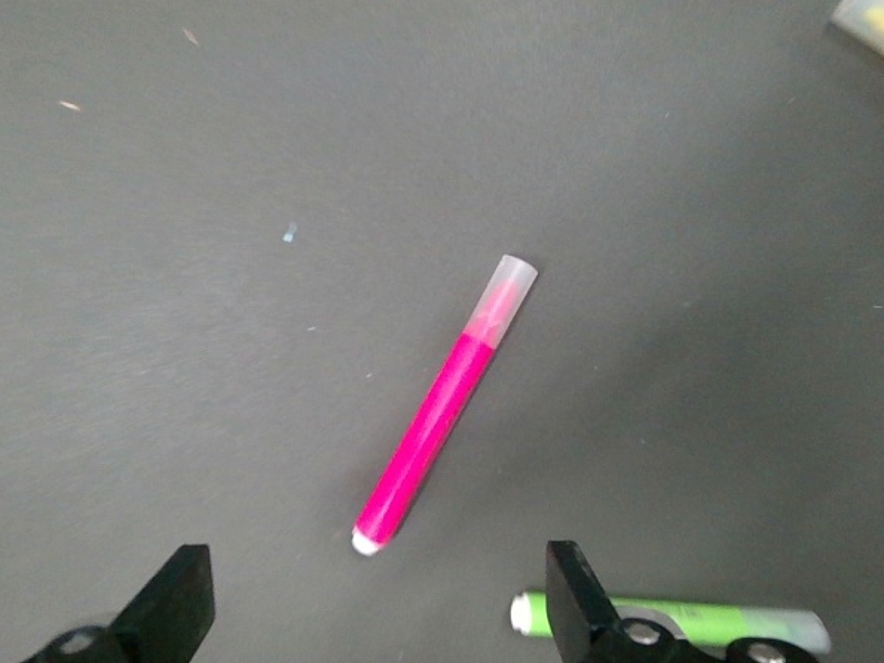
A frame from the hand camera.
Prompt: Check the distance from my fingertips to the green pen at (681, 616). [cm] Use a full sentence.
Response: The distance separating the green pen at (681, 616) from the fingertips is 15.5 cm.

Prompt: Check the distance from my fingertips to the pink marker at (443, 409). [cm] Use a full sentence.
Response: The distance separating the pink marker at (443, 409) from the fingertips is 8.3 cm.

